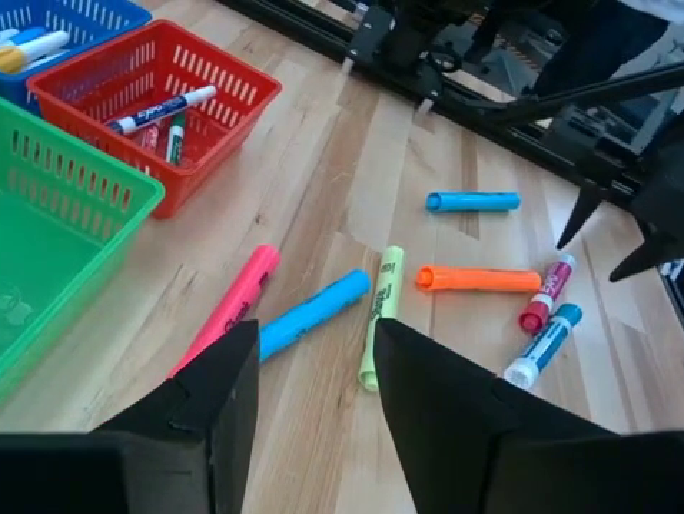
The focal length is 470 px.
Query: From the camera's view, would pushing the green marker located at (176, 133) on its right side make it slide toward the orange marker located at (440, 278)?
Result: No.
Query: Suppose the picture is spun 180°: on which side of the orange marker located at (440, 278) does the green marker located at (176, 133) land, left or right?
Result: Right.
